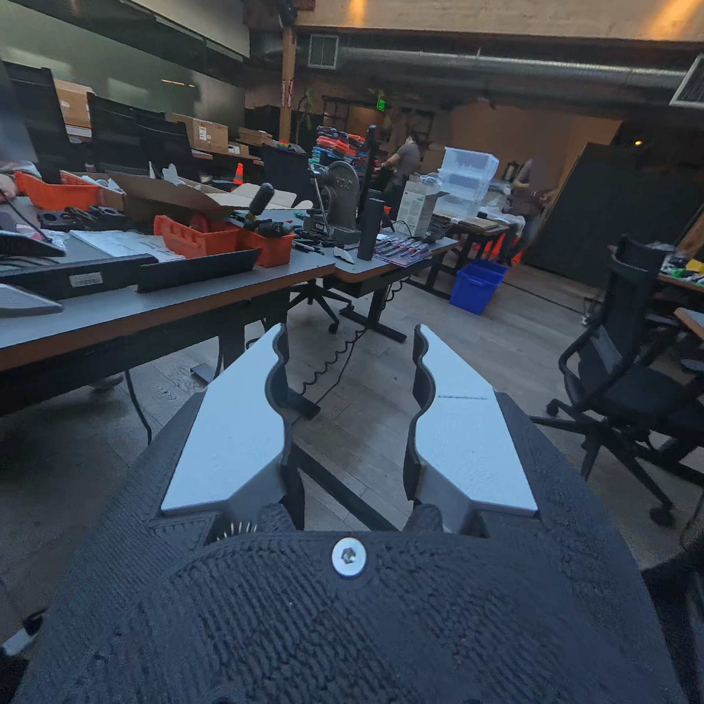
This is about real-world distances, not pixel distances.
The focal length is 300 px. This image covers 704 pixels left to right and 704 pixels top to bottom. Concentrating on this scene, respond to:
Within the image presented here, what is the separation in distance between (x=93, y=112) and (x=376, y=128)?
1982 millimetres

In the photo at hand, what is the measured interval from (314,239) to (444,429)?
1108mm

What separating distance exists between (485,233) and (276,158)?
6.215 ft

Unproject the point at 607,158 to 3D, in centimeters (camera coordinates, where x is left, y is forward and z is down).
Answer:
(-402.0, 464.3, -304.6)

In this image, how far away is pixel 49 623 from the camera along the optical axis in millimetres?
46

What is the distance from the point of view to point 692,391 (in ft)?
3.191

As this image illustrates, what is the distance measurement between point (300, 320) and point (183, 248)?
146.0 centimetres

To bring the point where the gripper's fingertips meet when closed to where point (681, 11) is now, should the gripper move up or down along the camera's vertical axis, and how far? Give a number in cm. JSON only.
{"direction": "up", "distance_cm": 381.2}

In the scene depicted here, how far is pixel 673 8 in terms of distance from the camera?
10.967ft

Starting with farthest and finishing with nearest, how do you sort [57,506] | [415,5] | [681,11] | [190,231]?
1. [415,5]
2. [681,11]
3. [57,506]
4. [190,231]

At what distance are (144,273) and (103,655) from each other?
578 millimetres

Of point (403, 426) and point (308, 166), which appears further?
point (308, 166)

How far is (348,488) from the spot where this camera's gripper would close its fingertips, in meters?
1.110

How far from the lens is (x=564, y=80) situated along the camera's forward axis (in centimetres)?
425.3

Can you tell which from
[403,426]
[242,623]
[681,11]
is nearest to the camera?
[242,623]

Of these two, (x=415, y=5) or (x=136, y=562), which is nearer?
(x=136, y=562)

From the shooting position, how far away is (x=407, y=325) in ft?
7.904

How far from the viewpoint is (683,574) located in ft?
1.428

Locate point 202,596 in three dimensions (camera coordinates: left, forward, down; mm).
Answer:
(23, 46, 38)

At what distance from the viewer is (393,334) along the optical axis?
215.6cm

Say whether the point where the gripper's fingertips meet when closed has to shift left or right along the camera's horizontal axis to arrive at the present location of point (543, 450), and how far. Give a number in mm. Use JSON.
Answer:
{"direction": "right", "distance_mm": 48}

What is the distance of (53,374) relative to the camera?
1.476 feet

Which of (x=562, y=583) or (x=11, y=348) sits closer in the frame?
(x=562, y=583)

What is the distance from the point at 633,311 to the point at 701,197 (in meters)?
5.633

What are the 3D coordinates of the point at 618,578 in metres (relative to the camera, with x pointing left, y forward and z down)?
(-0.046, 0.051, 0.039)

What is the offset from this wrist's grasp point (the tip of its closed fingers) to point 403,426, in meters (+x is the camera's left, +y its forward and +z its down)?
(-0.254, 1.300, 0.382)

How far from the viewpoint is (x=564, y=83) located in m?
4.337
